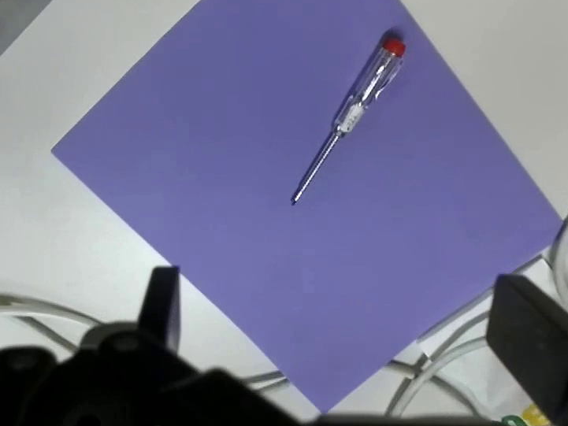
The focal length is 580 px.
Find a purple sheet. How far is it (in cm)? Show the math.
Position in the image: (337, 272)
Endpoints: (179, 22), (455, 309)
Size in pixels = sqrt((455 - 179)^2 + (309 - 22)^2) = 398 px
Physical size ≈ 32.5 cm
Distance = focal length * physical size / size in pixels = 580 * 32.5 / 398 = 47.4 cm
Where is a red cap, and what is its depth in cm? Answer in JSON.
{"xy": [393, 45], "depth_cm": 39.7}
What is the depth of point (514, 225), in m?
0.466
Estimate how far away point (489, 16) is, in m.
0.403
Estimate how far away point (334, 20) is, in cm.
40.3
